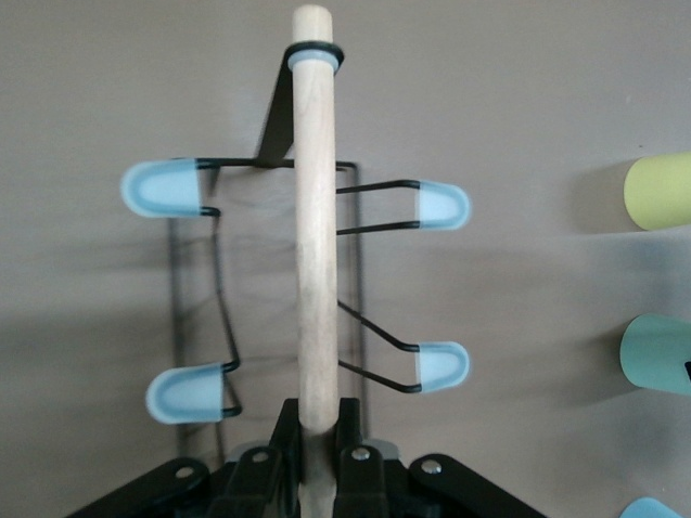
> the depth at point column 523, row 233? Reply in plain English.
38 centimetres from the camera.
> Need depth of point column 199, row 259 from the camera. Reply in plain English.
Roughly 30 centimetres.
> What distance separates point column 410, row 159 from the camera? Reply in plain English.
It's roughly 35 centimetres from the lens.
> How far does the camera sit from point column 615, row 230? Reply in plain English.
The camera is 42 centimetres from point column 615, row 230.
